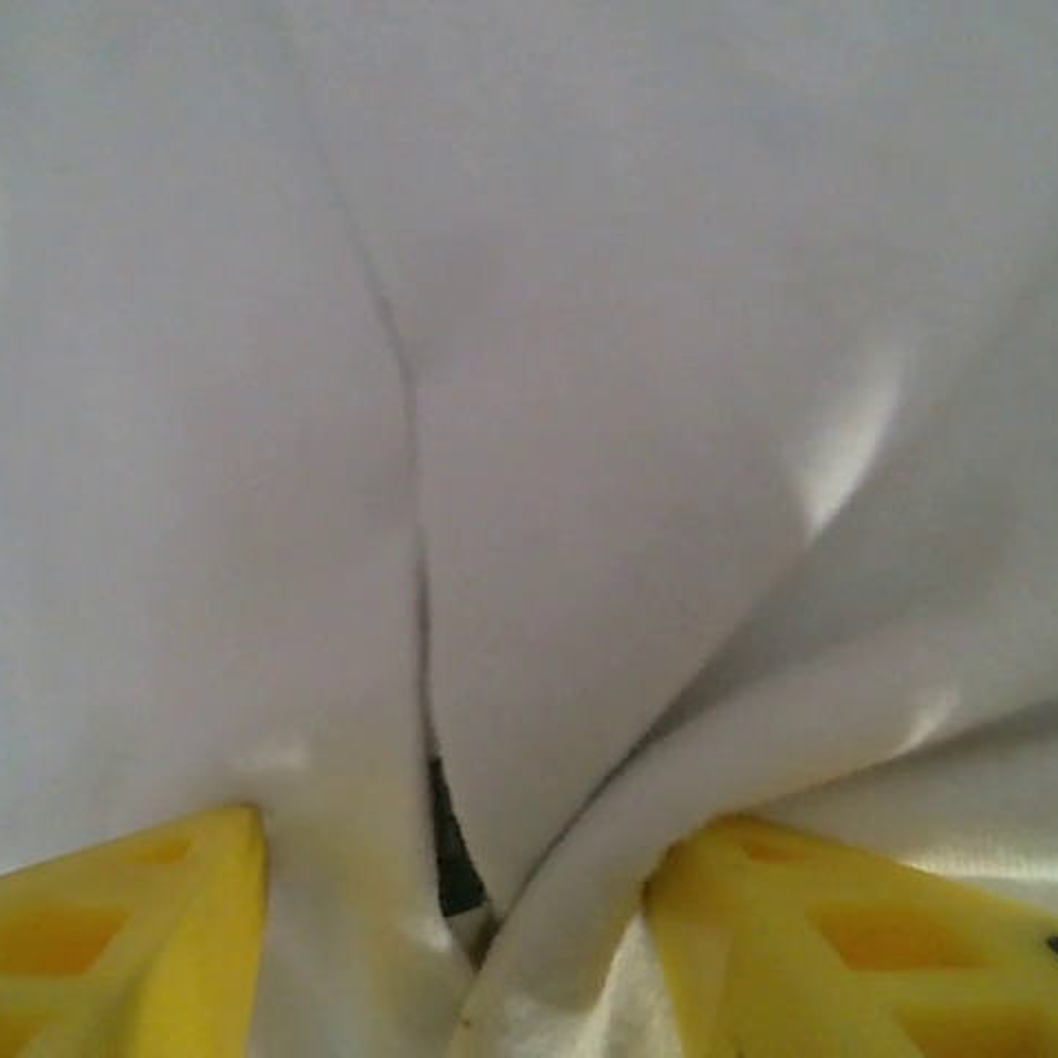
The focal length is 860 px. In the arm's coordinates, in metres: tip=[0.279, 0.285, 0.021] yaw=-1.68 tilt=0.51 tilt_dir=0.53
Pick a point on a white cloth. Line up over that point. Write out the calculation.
White cloth: at (629, 331)
Where the gripper would land: (464, 845)
Offset right in the image: about 0.017 m
Offset up in the image: about 0.054 m
Image right, in the arm's axes = (cos(yaw), sin(yaw)) = (cos(-1.68), sin(-1.68)) = (-0.109, -0.994)
Image up, in the arm's axes = (-sin(yaw), cos(yaw)) = (0.994, -0.109)
Move = offset right * image right + offset up * image up = 0.017 * (-0.109, -0.994) + 0.054 * (0.994, -0.109) = (0.052, -0.023) m
Target = tip + move = (0.279, 0.285) + (0.052, -0.023) = (0.331, 0.262) m
Length of the move = sqrt(0.052^2 + (-0.023)^2) = 0.057 m
Lined up to begin with (within 0.02 m)? 0.057 >= 0.02, so no
